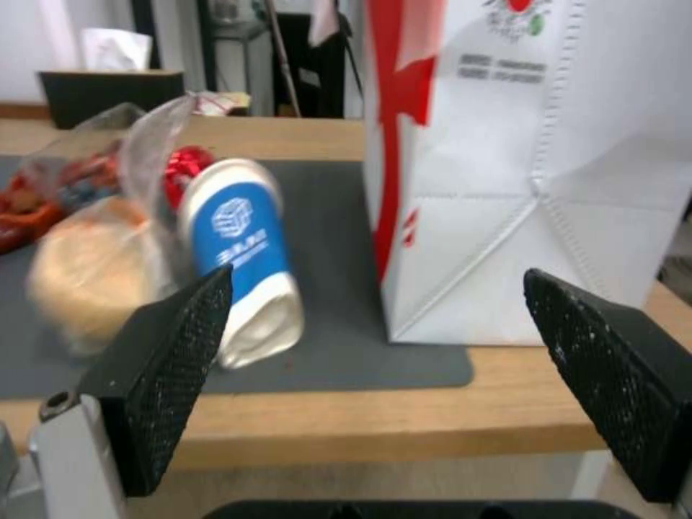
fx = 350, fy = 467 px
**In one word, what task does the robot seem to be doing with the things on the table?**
Packing

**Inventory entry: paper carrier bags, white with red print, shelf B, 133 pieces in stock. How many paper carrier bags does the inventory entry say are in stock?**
The entry says there are 133 pieces in stock.

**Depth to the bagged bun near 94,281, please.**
25.9 centimetres.

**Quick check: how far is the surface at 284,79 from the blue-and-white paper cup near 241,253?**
247.2 centimetres.

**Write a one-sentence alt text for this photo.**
Open black gripper jaws face a wooden table with a crushed blue and white cup, clear-wrapped food and a large white and red bag.

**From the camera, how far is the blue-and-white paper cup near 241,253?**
26.3 centimetres.

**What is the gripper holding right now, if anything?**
Nothing, its jaws are open.

